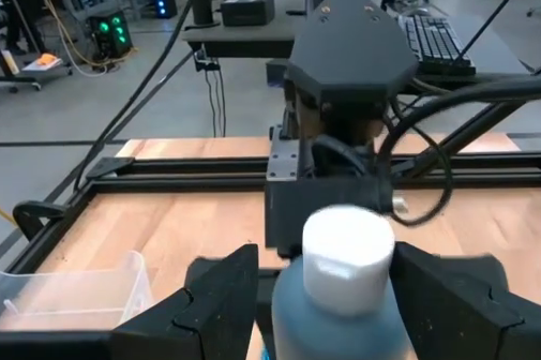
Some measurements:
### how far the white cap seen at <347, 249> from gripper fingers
About 1.5 cm.

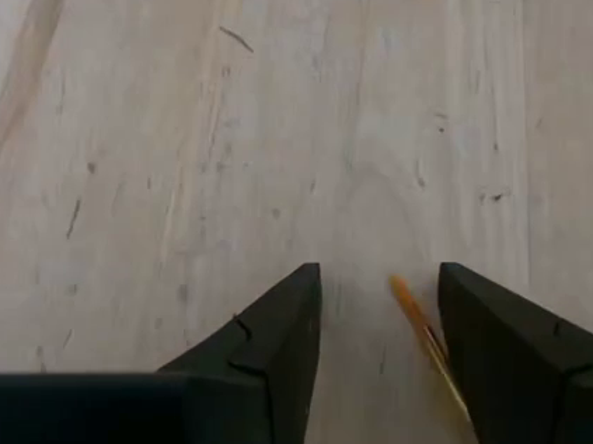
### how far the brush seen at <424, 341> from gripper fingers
About 1.8 cm.

